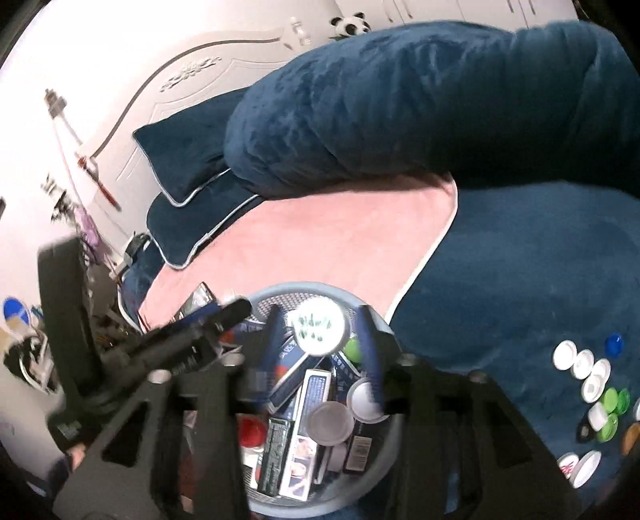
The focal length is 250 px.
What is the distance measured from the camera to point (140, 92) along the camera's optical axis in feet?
2.104

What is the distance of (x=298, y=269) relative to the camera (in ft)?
1.372

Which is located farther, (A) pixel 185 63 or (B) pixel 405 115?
(A) pixel 185 63

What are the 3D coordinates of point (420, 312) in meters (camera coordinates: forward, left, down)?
(0.274, -0.125, 0.067)

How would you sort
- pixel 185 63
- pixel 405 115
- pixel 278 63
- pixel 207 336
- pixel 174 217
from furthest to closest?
pixel 278 63
pixel 185 63
pixel 174 217
pixel 405 115
pixel 207 336

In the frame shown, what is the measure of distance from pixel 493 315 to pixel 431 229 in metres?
0.174

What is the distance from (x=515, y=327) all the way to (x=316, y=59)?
67.4 cm

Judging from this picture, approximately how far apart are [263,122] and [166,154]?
391 millimetres

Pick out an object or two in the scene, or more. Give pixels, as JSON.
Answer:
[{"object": "pale blue mesh basket", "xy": [312, 288]}, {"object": "dark blue blanket", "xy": [540, 261]}]

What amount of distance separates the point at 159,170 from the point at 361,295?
0.746m

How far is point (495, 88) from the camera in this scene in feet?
0.705

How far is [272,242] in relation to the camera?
508 millimetres

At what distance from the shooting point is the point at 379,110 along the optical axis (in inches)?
13.78

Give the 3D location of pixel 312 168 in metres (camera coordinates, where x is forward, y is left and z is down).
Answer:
(0.509, 0.007, -0.188)

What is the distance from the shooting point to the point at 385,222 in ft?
1.351

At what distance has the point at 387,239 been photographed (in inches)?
14.98

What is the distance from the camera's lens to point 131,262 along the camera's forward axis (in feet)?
2.378

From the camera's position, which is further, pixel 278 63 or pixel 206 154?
pixel 278 63
